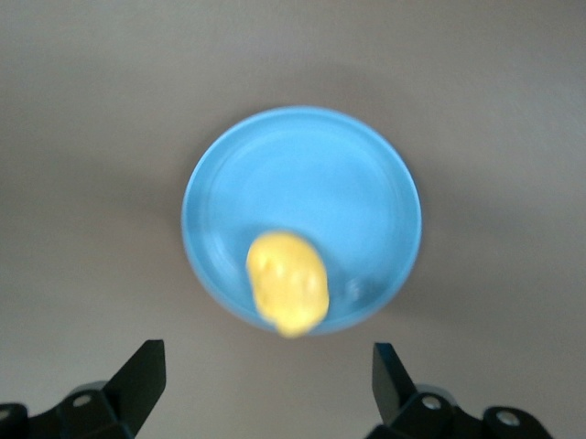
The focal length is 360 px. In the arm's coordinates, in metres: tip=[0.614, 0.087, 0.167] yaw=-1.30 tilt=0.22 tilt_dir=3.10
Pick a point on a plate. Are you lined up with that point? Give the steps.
Plate: at (308, 171)
Spot straight below the gripper: (291, 239)
Error right in the picture ≈ 0.013 m
Error up in the picture ≈ 0.054 m
Picture right, in the arm's axes = (cos(yaw), sin(yaw)) = (cos(-1.30), sin(-1.30)) = (0.267, -0.964)
Picture up, in the arm's axes = (-sin(yaw), cos(yaw)) = (0.964, 0.267)
Move = error right * picture right + error up * picture up = 0.013 * (0.267, -0.964) + 0.054 * (0.964, 0.267) = (0.056, 0.002) m
Target = tip + move = (0.614, 0.087) + (0.056, 0.002) = (0.670, 0.089) m
Distance to move = sqrt(0.056^2 + 0.002^2) = 0.056 m
Lined up (within 0.02 m)? 0.056 >= 0.02, so no
